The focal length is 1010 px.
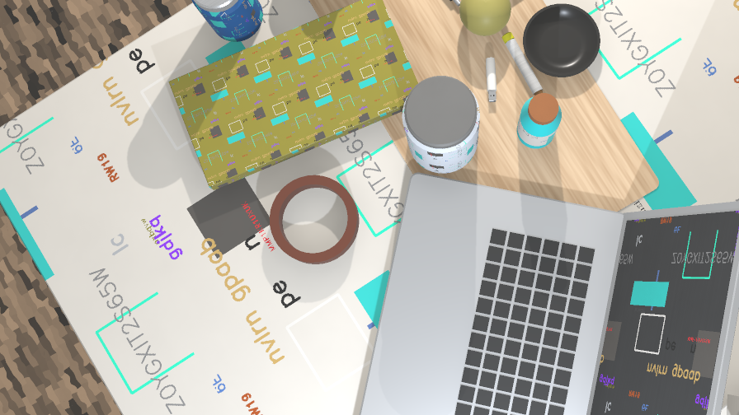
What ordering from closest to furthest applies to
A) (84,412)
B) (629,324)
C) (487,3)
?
1. (629,324)
2. (487,3)
3. (84,412)

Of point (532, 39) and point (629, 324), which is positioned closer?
point (629, 324)

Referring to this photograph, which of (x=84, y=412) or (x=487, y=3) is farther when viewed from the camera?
(x=84, y=412)

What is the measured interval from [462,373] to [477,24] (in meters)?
0.377

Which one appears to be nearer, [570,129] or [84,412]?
[570,129]

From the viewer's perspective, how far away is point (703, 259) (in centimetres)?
91.9

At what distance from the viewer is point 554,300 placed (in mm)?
1074

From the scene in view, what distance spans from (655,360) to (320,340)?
0.358m

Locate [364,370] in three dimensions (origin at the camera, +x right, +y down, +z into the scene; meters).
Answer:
(-0.006, 0.178, 1.096)

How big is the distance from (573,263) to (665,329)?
15.1cm

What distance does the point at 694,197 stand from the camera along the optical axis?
3.576 feet

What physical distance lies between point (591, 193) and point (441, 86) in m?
0.231

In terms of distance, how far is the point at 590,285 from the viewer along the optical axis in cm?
107.4

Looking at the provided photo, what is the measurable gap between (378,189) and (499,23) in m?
0.225

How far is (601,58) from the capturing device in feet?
3.674

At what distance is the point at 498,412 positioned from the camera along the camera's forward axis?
1063 mm

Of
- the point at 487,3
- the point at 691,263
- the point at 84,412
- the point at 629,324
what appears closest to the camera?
the point at 691,263

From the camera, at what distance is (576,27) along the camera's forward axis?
1.122 meters

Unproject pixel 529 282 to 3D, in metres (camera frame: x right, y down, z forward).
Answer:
(0.172, 0.081, 1.079)

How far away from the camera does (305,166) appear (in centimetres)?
113.3

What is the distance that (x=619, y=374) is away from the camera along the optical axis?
1010 mm

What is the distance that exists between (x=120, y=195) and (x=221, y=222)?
0.399ft

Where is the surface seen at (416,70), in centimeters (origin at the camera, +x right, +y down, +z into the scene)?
(5.3, -15.5, 113.6)
